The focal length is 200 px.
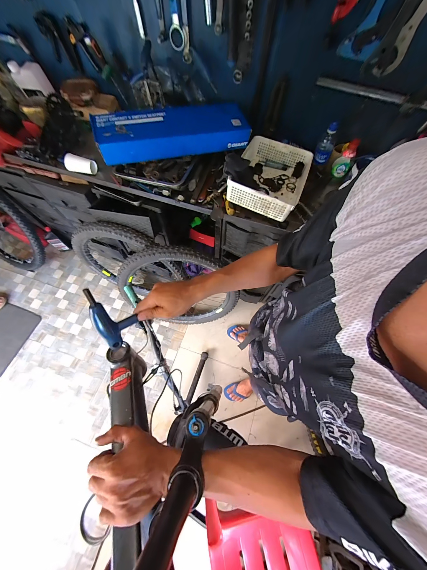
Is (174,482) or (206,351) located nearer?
(174,482)

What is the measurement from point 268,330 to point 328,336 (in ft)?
0.717

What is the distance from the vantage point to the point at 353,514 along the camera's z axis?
21.7 centimetres

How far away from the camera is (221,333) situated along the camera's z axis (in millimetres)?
1422

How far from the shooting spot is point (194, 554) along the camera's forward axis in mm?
1055

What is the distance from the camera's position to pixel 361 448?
200mm

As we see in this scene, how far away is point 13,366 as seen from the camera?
131.3 cm

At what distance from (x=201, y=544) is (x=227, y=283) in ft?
5.270

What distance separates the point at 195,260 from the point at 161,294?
0.550 meters

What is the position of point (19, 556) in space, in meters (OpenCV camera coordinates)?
(-0.984, 1.377, 0.996)

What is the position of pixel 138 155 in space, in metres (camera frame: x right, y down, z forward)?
(-0.246, -0.424, 0.643)

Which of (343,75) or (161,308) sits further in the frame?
(343,75)

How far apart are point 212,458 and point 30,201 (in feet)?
5.376

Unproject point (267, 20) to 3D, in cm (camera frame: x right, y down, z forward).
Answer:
(15.8, -76.6, 57.0)

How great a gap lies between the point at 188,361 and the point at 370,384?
4.147ft

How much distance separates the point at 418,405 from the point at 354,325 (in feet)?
0.236

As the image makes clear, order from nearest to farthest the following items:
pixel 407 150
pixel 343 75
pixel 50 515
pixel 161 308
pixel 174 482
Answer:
pixel 407 150, pixel 174 482, pixel 161 308, pixel 343 75, pixel 50 515

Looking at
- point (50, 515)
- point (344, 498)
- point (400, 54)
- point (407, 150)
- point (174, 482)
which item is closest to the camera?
point (407, 150)

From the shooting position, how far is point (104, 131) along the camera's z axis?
2.008 feet

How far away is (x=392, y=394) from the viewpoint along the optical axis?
17.1 centimetres

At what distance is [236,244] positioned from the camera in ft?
2.952

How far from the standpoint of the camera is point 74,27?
0.718m

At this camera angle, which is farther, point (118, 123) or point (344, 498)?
point (118, 123)
